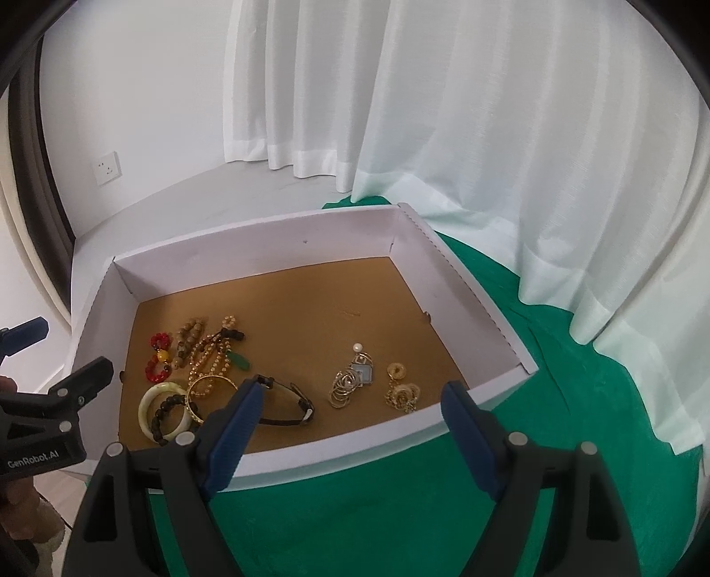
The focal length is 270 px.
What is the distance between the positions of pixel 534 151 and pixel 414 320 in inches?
14.36

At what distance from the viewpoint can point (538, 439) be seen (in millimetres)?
258

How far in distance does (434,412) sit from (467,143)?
46.2 centimetres

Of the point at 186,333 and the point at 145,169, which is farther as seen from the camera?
the point at 145,169

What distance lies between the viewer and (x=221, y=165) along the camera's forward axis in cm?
81.5

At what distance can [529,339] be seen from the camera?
0.37 metres

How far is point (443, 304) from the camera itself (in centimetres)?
33.9

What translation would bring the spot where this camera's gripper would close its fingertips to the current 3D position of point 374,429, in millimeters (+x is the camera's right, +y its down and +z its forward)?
(16, 52, 49)

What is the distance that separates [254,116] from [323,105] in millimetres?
293

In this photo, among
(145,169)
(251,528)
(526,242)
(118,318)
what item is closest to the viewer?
(251,528)

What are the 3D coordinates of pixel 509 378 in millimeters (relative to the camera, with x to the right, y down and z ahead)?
(145, 67, 212)

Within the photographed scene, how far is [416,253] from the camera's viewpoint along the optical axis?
381 millimetres

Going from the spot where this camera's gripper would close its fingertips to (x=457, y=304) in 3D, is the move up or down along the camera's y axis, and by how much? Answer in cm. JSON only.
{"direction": "up", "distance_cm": 3.8}

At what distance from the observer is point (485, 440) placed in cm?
7.1

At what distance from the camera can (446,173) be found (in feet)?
1.54

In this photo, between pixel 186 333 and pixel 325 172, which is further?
pixel 325 172

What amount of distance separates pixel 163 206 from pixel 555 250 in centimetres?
93.1

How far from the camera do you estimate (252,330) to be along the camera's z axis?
344mm

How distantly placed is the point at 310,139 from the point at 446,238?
18.07 inches

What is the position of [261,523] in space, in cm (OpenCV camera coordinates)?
(-8.5, 21.0, 18.8)

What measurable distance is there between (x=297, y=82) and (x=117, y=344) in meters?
0.71

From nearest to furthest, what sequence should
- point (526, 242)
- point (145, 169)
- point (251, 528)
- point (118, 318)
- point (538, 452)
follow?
point (538, 452) < point (251, 528) < point (118, 318) < point (526, 242) < point (145, 169)

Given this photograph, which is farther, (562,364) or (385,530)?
(562,364)

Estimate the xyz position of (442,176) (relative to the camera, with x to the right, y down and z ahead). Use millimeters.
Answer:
(184, -257, 480)

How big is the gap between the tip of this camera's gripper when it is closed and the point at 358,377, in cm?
18.0

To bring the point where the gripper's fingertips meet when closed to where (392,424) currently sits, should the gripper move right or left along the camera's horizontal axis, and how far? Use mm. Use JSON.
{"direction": "right", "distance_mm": 29}

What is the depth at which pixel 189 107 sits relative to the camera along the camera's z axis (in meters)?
0.59
